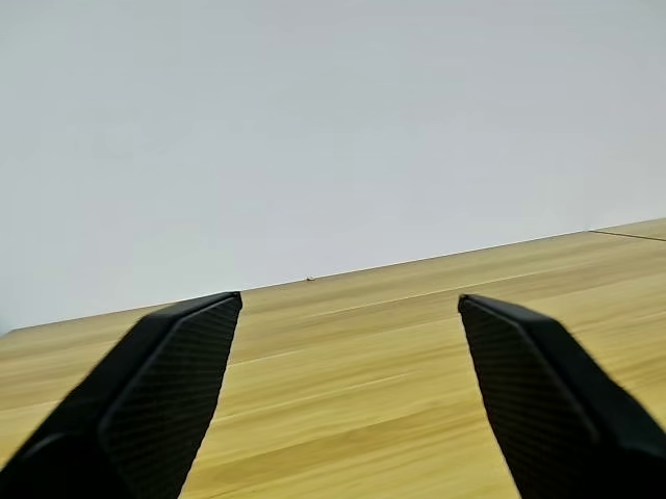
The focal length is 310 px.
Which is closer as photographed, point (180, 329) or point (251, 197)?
point (180, 329)

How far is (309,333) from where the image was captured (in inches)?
20.96

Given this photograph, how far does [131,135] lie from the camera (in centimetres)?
62.9

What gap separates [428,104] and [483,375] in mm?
749

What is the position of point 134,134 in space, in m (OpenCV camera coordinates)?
(-0.406, -0.272, 0.629)

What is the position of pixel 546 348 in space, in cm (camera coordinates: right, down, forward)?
(4.1, 1.5, 6.2)

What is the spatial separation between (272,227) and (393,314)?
0.353 meters

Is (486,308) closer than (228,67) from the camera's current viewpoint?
Yes

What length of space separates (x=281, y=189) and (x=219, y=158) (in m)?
0.142

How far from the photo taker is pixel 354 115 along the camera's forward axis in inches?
26.84

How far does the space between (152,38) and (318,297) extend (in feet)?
1.890

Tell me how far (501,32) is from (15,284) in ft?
3.842

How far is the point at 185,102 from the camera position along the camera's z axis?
623 mm

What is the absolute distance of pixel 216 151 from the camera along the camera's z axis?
2.170 ft

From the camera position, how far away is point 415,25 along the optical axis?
0.643 metres

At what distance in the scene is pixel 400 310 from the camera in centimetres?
57.9

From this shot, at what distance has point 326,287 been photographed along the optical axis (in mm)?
733

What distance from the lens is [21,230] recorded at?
0.640 metres

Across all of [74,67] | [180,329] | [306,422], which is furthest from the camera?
[74,67]

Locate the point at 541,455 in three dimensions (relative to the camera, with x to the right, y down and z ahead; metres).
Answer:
(0.039, 0.036, 0.061)

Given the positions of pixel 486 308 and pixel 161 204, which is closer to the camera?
pixel 486 308

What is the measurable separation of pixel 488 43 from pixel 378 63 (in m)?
0.249

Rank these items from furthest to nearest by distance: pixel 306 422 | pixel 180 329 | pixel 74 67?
pixel 74 67
pixel 306 422
pixel 180 329
